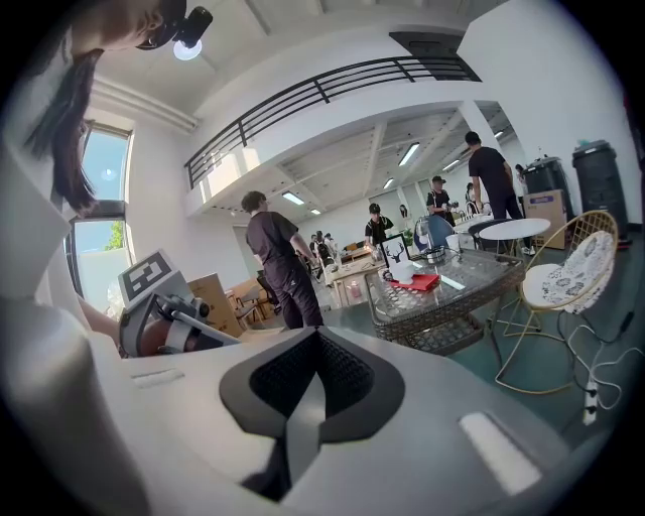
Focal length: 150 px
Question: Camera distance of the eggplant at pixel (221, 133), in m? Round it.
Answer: No eggplant in view, so I can't say.

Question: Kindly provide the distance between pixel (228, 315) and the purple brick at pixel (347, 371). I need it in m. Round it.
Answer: I can't spot any purple brick.

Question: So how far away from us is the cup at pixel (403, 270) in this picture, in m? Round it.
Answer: Maybe 0.6 metres.

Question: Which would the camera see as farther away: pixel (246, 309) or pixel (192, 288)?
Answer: The farther one is pixel (246, 309).

